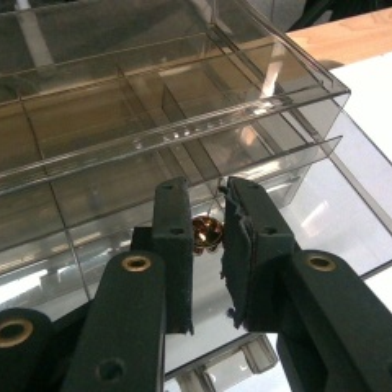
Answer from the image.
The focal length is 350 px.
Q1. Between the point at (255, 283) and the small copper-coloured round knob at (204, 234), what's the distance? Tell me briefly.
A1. Somewhere around 3.0 cm.

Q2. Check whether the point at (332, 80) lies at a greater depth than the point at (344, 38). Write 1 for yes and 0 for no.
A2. 0

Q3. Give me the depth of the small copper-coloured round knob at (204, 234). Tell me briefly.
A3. Looks like 10.8 cm.

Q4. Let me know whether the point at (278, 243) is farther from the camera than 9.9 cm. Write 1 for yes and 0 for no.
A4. 0

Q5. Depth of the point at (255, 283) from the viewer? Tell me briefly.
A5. I'd say 8.1 cm.

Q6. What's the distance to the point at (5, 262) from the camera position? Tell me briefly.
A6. Somewhere near 14.2 cm.

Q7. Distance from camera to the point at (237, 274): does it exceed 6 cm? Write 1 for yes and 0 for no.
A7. 1

